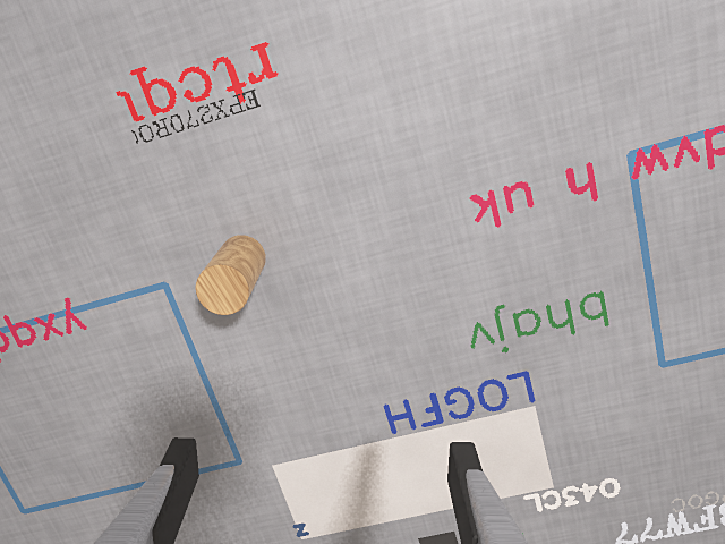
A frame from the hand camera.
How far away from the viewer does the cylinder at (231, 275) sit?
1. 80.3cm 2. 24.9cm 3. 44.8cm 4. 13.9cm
2. 24.9cm
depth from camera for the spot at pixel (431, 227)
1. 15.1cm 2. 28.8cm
2. 28.8cm
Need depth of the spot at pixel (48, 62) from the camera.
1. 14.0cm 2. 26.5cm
2. 26.5cm
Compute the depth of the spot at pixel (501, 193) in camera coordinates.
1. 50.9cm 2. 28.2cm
2. 28.2cm
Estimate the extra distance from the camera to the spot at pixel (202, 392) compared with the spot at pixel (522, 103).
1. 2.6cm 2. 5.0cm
2. 5.0cm
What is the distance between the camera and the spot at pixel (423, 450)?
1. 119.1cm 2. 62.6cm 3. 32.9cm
3. 32.9cm
